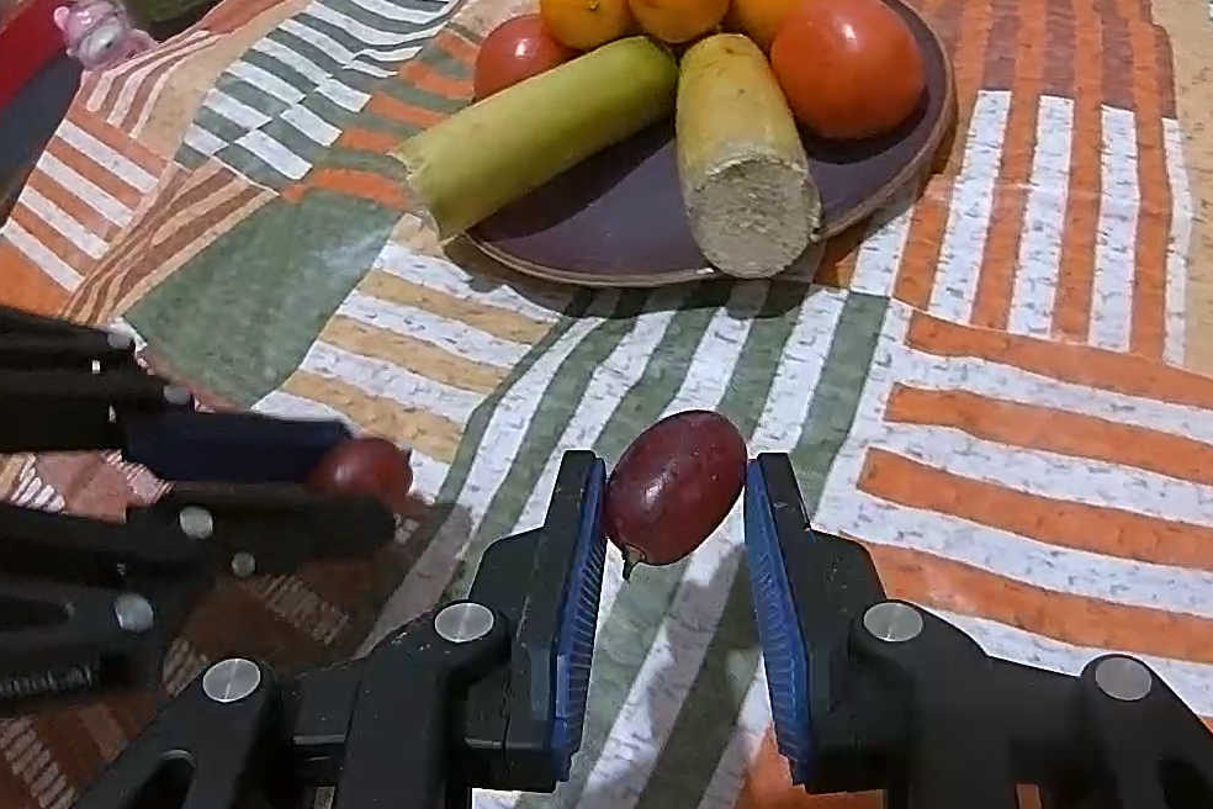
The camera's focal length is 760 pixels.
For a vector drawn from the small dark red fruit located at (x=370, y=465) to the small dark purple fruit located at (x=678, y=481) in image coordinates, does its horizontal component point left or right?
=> Right.
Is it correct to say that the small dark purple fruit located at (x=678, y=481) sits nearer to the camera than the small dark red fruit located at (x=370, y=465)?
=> Yes.
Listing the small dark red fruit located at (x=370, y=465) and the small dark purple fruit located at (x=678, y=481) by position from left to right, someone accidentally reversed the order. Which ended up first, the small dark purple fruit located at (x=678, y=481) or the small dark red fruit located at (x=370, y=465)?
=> The small dark purple fruit.
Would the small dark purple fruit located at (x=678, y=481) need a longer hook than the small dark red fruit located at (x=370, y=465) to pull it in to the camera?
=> No.
